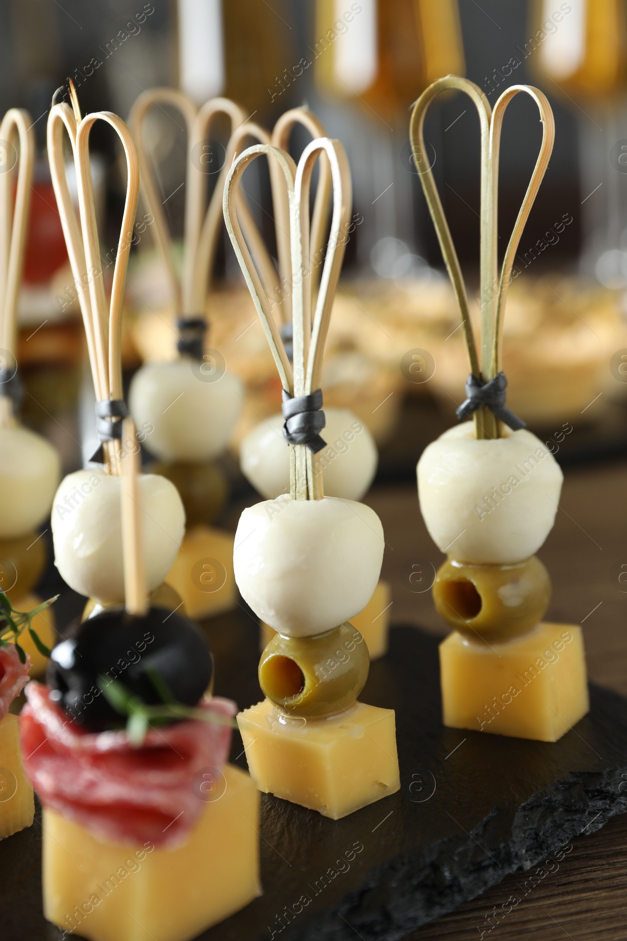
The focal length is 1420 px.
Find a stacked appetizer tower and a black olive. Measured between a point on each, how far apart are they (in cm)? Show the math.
Stacked appetizer tower: pixel (308, 547), depth ~ 23.1 cm
Black olive: pixel (129, 663), depth ~ 19.9 cm
Offset in the image plane ~ 2.9 cm
Depth offset = 23.1 - 19.9 = 3.2 cm
Total distance = sqrt(offset in the image plane**2 + depth offset**2) = sqrt(2.9**2 + 3.2**2) = 4.3 cm
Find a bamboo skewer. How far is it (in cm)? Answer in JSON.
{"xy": [90, 246], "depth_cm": 24.1}
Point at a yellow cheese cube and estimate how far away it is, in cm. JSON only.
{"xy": [321, 756], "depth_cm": 23.7}
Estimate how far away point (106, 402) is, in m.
0.248
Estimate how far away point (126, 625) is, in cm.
20.3
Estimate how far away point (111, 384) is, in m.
0.248
